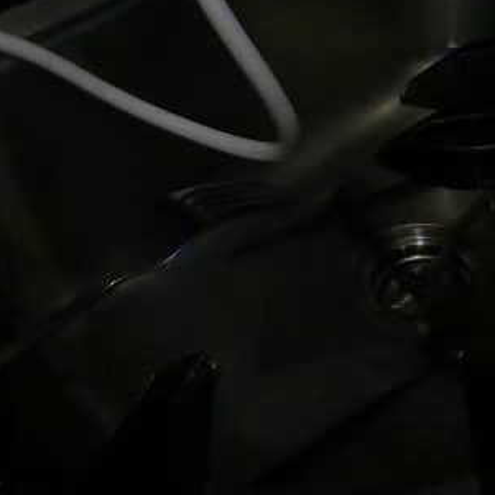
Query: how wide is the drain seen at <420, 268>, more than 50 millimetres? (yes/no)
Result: yes
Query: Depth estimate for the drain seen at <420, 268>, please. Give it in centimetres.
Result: It's 49.1 centimetres away.
